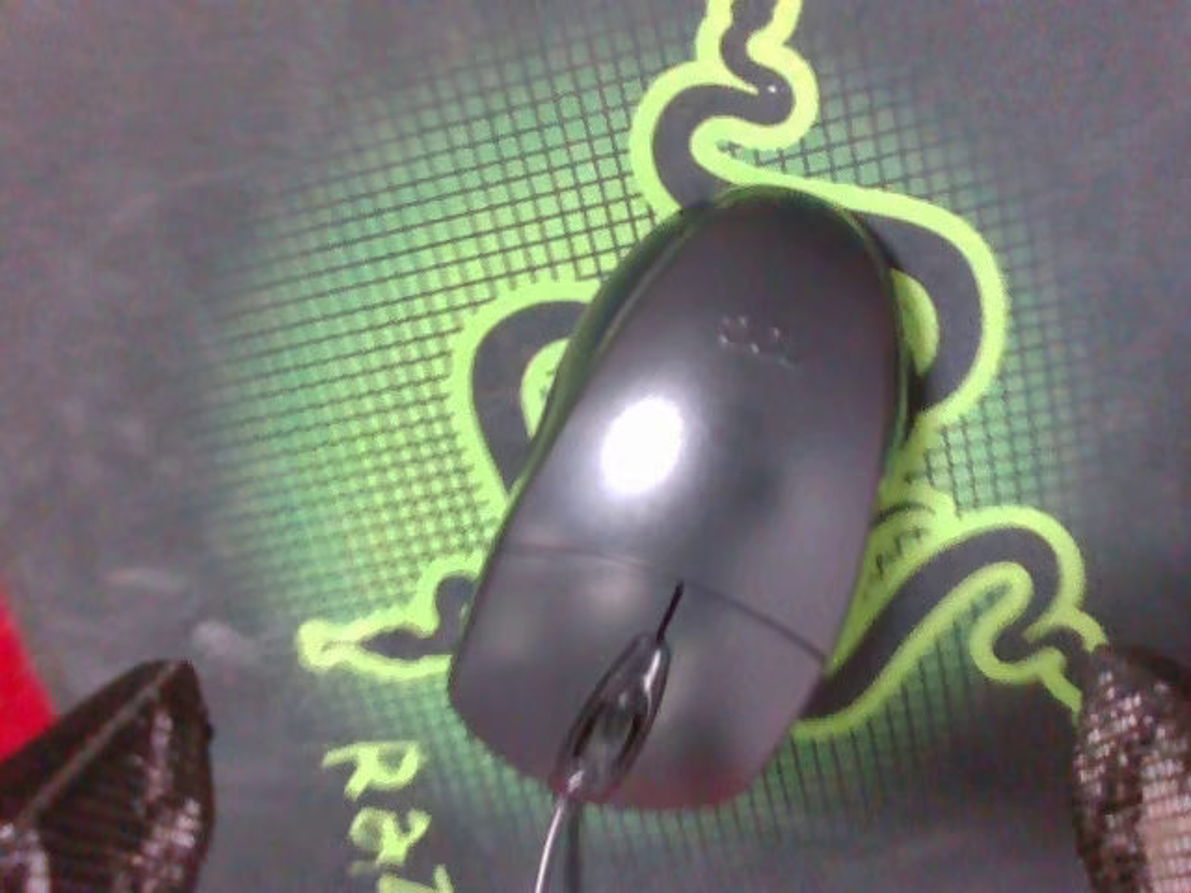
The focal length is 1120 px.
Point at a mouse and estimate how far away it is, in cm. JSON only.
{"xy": [672, 568], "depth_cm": 17.2}
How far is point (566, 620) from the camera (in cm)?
17.9
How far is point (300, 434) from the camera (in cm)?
20.3
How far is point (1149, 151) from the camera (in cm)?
18.0
